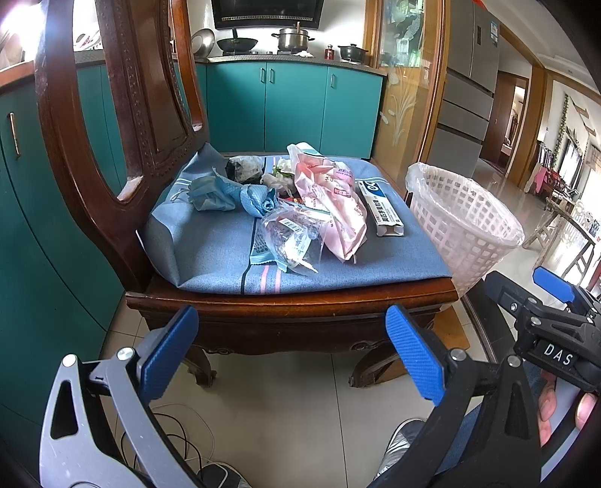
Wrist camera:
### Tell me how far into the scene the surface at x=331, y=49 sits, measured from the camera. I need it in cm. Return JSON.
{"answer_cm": 145.1}

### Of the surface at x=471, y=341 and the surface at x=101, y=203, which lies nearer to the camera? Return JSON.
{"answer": "surface at x=101, y=203"}

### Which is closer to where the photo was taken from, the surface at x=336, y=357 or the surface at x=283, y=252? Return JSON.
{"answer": "surface at x=283, y=252"}

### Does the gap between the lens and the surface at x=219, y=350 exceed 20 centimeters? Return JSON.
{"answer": true}

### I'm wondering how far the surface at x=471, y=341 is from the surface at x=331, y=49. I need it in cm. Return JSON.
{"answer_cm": 221.2}

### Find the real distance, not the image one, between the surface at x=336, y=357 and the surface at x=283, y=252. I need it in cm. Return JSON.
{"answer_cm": 48.9}

